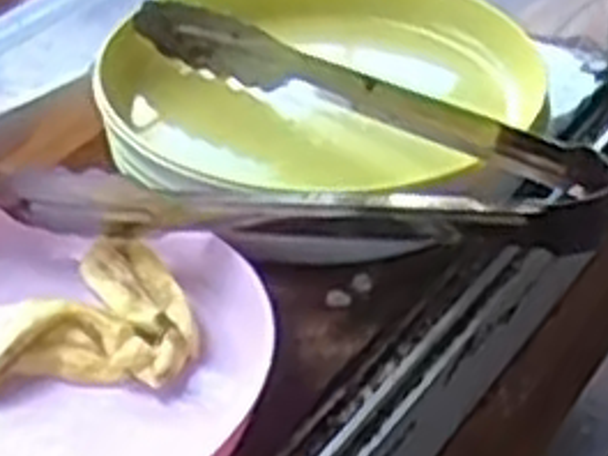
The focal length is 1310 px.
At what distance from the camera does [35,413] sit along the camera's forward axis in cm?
43.8

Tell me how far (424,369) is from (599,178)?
0.090 metres

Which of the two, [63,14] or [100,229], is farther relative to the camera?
[63,14]

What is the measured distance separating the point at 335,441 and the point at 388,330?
5.9cm

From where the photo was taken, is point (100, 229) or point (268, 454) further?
point (100, 229)

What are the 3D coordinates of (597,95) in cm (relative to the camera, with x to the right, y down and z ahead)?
(13.2, -6.0, 59.0)

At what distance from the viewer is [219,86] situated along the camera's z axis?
22.02 inches

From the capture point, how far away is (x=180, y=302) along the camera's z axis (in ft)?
1.510

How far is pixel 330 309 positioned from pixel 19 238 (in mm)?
125

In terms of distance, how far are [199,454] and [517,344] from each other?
154 mm

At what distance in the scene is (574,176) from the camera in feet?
1.488

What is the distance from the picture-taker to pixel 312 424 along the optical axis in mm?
432

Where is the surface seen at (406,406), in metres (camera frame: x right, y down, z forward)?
(0.035, 0.061, 0.450)

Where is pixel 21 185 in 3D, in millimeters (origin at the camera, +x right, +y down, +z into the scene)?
(-106, -16, 490)

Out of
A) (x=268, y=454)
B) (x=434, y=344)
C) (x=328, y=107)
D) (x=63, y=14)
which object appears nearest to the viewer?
(x=268, y=454)

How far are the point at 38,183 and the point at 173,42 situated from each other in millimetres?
107

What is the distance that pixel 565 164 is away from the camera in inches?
17.89

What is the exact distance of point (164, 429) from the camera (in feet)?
1.394

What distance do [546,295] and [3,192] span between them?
213 millimetres

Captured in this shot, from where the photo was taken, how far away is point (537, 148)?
0.457 m

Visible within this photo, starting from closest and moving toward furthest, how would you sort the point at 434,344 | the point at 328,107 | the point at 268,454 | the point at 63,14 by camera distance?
the point at 268,454 → the point at 434,344 → the point at 328,107 → the point at 63,14

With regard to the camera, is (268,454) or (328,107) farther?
(328,107)

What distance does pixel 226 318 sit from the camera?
0.463 meters
